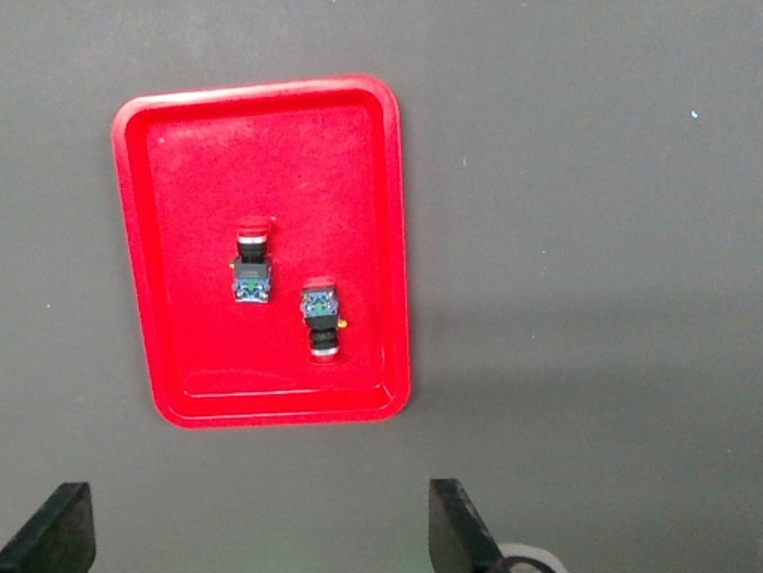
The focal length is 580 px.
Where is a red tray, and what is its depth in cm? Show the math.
Pixel: (303, 152)
Edge pixels: (251, 87), (284, 422)
Span in pixels = sqrt((284 - 251)^2 + (422 - 87)^2) = 337 px
Actual span ≈ 33.1 cm
Depth = focal length * actual span / span in pixels = 580 * 33.1 / 337 = 57.0 cm
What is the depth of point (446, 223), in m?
0.559
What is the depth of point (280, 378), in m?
0.615
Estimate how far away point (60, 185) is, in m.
0.579
